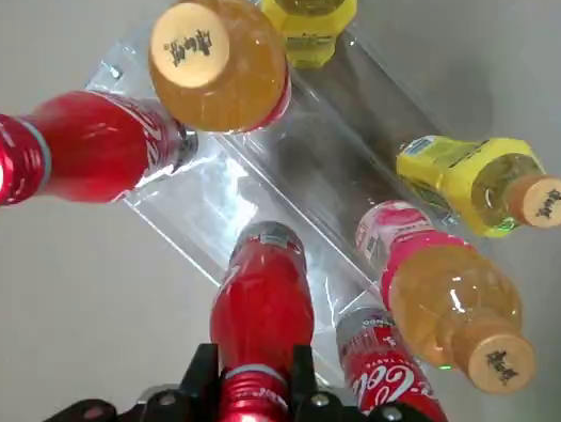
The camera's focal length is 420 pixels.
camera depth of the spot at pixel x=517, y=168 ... 26.1 cm
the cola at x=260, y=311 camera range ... 18.0 cm
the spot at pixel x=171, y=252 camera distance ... 47.1 cm
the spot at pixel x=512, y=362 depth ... 16.9 cm
